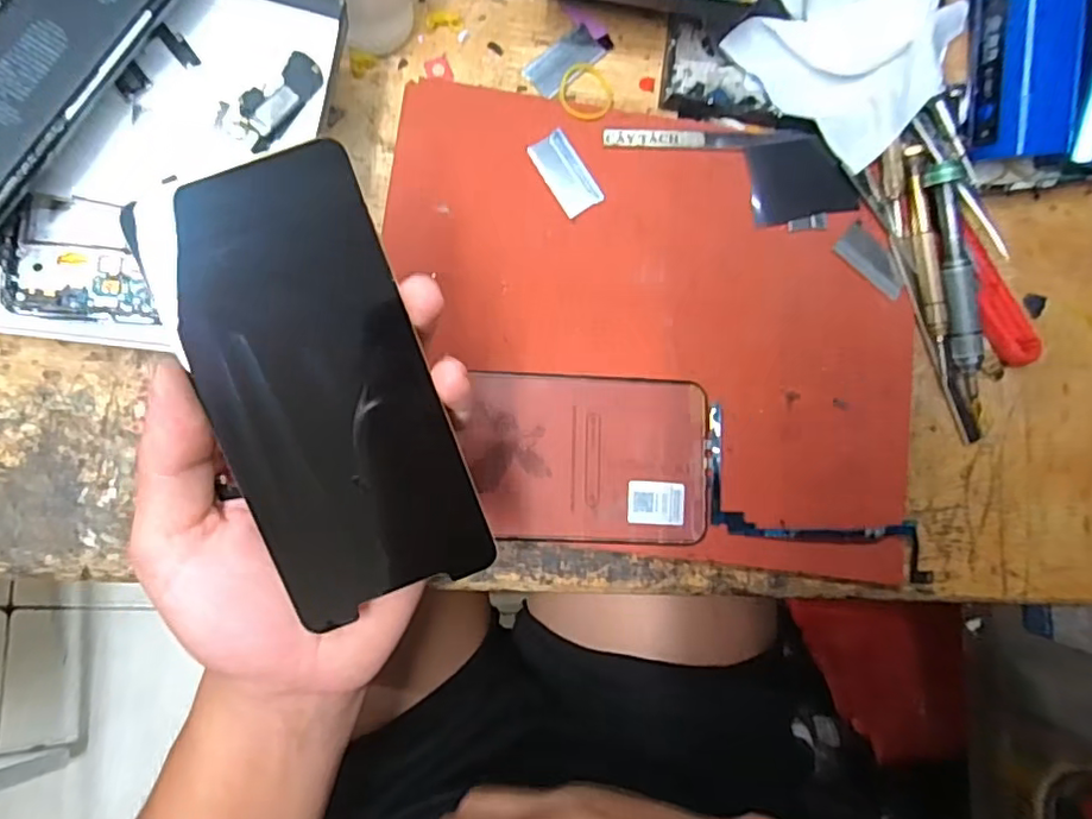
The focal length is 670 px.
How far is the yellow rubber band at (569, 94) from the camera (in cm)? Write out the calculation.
Edge pixels: (555, 96), (613, 96)
Actual size ~ 2.8 cm
Size in pixels = 613 - 555 = 58 px
Distance = focal length * actual size / size in pixels = 670 * 2.8 / 58 = 32.3 cm
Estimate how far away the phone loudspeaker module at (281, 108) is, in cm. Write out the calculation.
Edge pixels: (244, 132), (318, 65)
Actual size ~ 4.0 cm
Size in pixels = sqrt((318 - 244)**2 + (132 - 65)**2) = 100 px
Distance = focal length * actual size / size in pixels = 670 * 4.0 / 100 = 26.8 cm
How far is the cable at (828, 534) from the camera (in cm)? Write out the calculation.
Edge pixels: (706, 446), (928, 579)
Actual size ~ 11.7 cm
Size in pixels = sqrt((928 - 706)**2 + (579 - 446)**2) = 259 px
Distance = focal length * actual size / size in pixels = 670 * 11.7 / 259 = 30.3 cm
